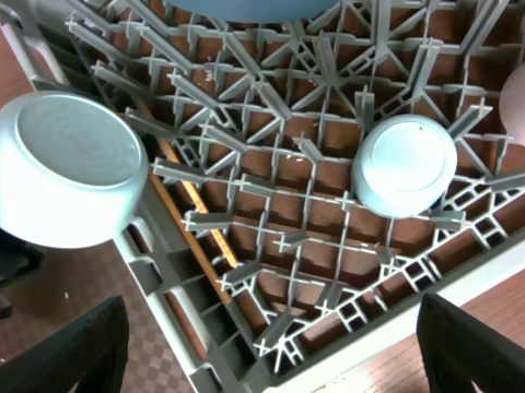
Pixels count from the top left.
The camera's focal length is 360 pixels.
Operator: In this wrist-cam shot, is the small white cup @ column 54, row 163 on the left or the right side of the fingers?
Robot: Left.
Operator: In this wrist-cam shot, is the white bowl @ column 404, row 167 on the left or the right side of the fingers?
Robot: Right.
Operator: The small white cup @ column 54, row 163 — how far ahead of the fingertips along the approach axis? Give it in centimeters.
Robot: 13.8 centimeters.
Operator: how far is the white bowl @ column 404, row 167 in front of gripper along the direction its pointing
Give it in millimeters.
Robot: 134 millimeters.
